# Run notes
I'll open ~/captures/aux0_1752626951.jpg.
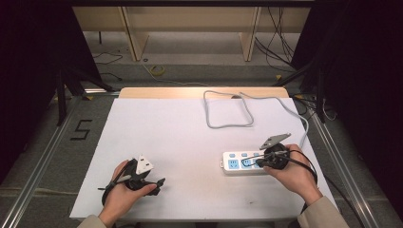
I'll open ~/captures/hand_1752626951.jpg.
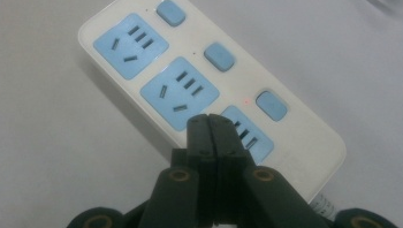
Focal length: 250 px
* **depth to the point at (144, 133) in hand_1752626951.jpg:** 16.5 centimeters
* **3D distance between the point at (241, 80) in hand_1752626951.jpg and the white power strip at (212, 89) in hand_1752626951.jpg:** 1.8 centimeters
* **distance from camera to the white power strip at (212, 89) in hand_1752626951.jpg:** 14.6 centimeters
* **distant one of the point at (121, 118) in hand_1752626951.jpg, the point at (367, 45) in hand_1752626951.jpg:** the point at (367, 45) in hand_1752626951.jpg
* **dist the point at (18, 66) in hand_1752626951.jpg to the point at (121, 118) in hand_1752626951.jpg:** 8.3 centimeters
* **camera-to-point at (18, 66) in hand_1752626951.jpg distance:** 16.7 centimeters
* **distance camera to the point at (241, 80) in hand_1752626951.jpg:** 15.0 centimeters
